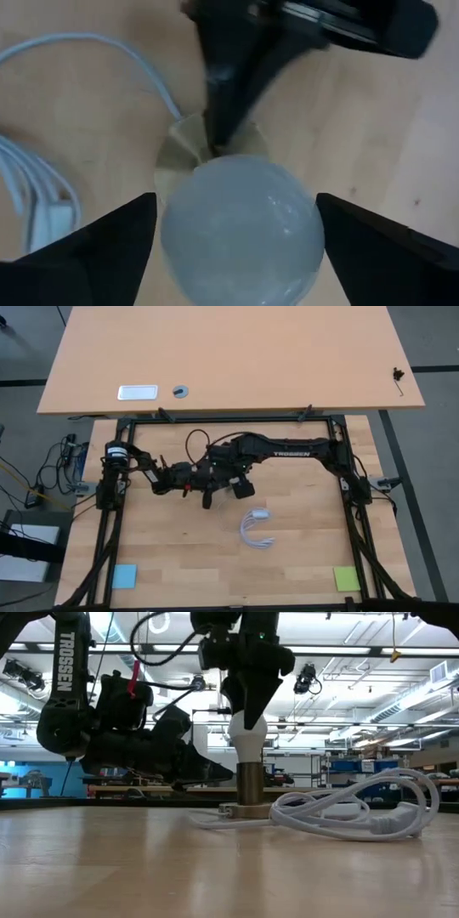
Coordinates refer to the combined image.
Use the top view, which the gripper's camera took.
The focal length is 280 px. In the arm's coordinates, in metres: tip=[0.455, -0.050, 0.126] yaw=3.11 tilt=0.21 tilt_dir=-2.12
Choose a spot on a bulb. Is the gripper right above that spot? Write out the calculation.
Bulb: pixel (238, 234)
Where the gripper would land: (236, 201)
Offset right in the image ≈ -0.003 m
Offset up in the image ≈ -0.006 m
Image right, in the arm's axes = (cos(yaw), sin(yaw)) = (cos(3.11), sin(3.11)) = (-1.000, 0.032)
Image up, in the arm's axes = (-sin(yaw), cos(yaw)) = (-0.032, -1.000)
Move = offset right * image right + offset up * image up = -0.003 * (-1.000, 0.032) + (-0.006) * (-0.032, -1.000) = (0.003, 0.006) m
Goal = tip + move = (0.455, -0.050) + (0.003, 0.006) = (0.458, -0.044) m
Distance to move = sqrt(0.003^2 + 0.006^2) = 0.007 m
Lined up (within 0.02 m)? 0.007 < 0.02, so yes
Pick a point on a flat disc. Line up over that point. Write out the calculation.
Flat disc: pixel (177, 149)
Where the gripper would land: (236, 201)
Offset right in the image ≈ -0.024 m
Offset up in the image ≈ 0.003 m
Image right, in the arm's axes = (cos(yaw), sin(yaw)) = (cos(3.11), sin(3.11)) = (-1.000, 0.032)
Image up, in the arm's axes = (-sin(yaw), cos(yaw)) = (-0.032, -1.000)
Move = offset right * image right + offset up * image up = -0.024 * (-1.000, 0.032) + 0.003 * (-0.032, -1.000) = (0.024, -0.004) m
Goal = tip + move = (0.455, -0.050) + (0.024, -0.004) = (0.479, -0.054) m
Distance to move = sqrt(0.024^2 + (-0.004)^2) = 0.024 m
Lined up already (within 0.02 m)? 0.024 >= 0.02, so no
